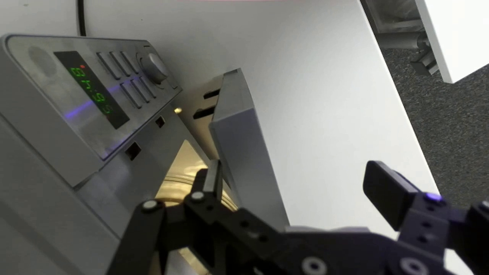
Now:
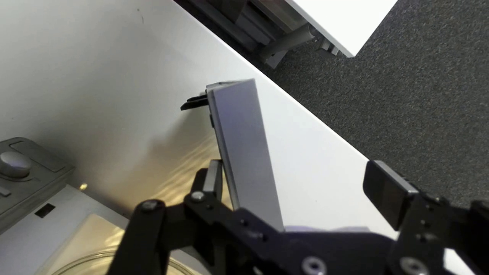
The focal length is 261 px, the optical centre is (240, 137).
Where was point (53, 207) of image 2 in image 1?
[164, 121]
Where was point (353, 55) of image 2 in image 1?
[452, 81]
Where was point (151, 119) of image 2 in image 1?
[267, 72]
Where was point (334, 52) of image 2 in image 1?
[431, 71]
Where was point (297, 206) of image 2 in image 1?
[353, 203]
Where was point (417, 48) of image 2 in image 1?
[475, 94]
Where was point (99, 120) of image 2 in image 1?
[220, 54]
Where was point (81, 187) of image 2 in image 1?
[177, 110]
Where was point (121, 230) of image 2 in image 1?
[203, 165]
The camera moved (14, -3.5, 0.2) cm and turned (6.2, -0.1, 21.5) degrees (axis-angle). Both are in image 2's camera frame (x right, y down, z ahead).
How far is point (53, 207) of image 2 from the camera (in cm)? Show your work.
Same point in image 1: (164, 121)
Lens distortion: small
Without the rotation = (164, 121) rotated by (-6.2, 0.1, -21.5) degrees = (169, 178)
Disparity in x = 169 − 53 = 116 px
Pixels from centre = 169 − 240 = -71 px
Depth = (focal length × move right − pixels from centre × move ahead) ÷ disparity = (261 × 14 − (-71) × 0.2) ÷ 116 = (3654 − (-14.2)) ÷ 116 = 3668.2 ÷ 116 = 31.6 cm
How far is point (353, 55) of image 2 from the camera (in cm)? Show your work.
Same point in image 1: (452, 81)
Lens distortion: small
Without the rotation = (452, 81) rotated by (-6.2, 0.1, -21.5) degrees = (417, 38)
Disparity in x = 417 − 353 = 64 px
Pixels from centre = 417 − 240 = 177 px
Depth = (focal length × move right − pixels from centre × move ahead) ÷ disparity = (261 × 14 − 177 × 0.2) ÷ 64 = (3654 − 35.4) ÷ 64 = 3618.6 ÷ 64 = 56.5 cm
